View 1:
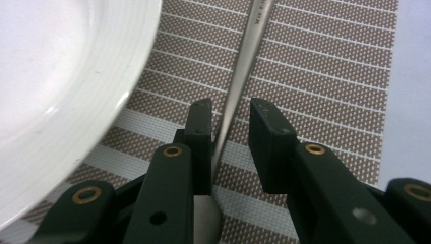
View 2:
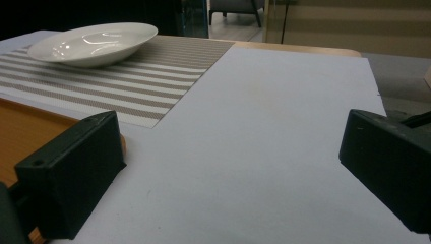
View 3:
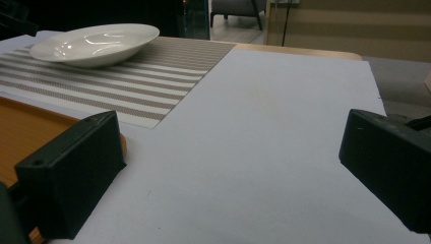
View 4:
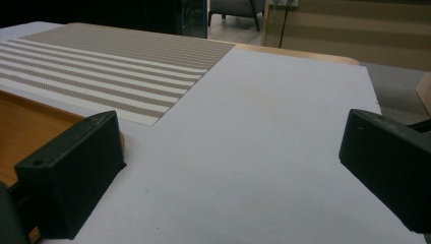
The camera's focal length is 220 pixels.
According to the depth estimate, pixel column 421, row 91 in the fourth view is 171 cm from the camera.
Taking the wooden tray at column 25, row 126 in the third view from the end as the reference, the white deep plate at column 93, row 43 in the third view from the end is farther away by 21 cm.
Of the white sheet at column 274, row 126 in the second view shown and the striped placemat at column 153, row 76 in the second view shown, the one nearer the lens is the white sheet.
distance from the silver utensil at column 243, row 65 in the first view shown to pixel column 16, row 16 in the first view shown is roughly 14 cm
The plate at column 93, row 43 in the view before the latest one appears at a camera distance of 45 cm.
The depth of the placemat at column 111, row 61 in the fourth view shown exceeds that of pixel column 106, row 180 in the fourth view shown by 30 cm.
